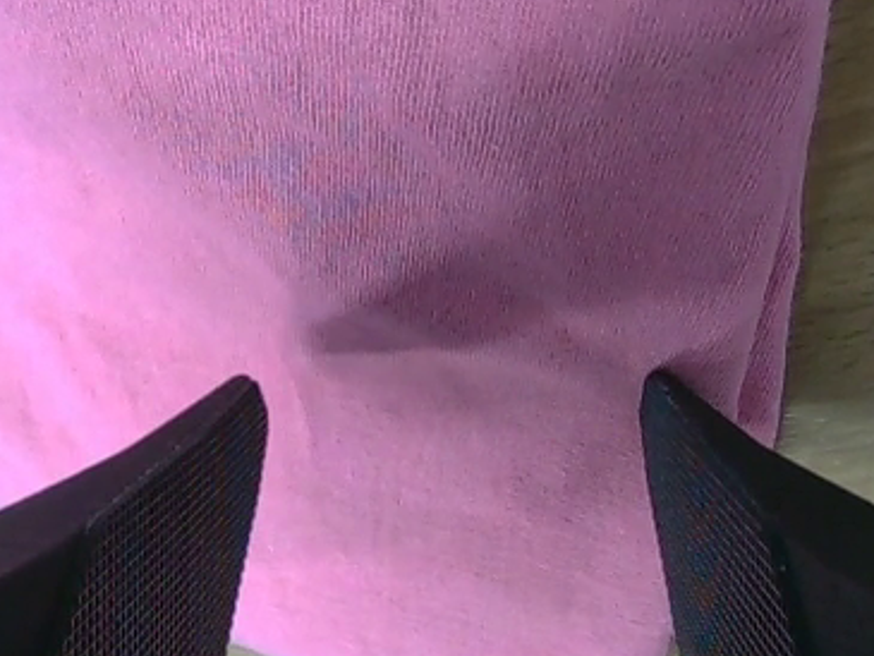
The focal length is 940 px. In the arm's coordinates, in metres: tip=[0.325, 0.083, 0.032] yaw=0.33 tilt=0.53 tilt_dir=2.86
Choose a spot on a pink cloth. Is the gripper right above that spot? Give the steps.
Pink cloth: at (343, 49)
Where the gripper would land: (453, 386)
Offset right in the image ≈ -0.010 m
Offset up in the image ≈ 0.057 m
Image right, in the arm's axes = (cos(yaw), sin(yaw)) = (cos(0.33), sin(0.33)) = (0.946, 0.324)
Image up, in the arm's axes = (-sin(yaw), cos(yaw)) = (-0.324, 0.946)
Move = offset right * image right + offset up * image up = -0.010 * (0.946, 0.324) + 0.057 * (-0.324, 0.946) = (-0.028, 0.051) m
New position = tip + move = (0.325, 0.083) + (-0.028, 0.051) = (0.297, 0.134) m
Distance to move = sqrt((-0.028)^2 + 0.051^2) = 0.058 m
Lined up (within 0.02 m)? 0.058 >= 0.02, so no
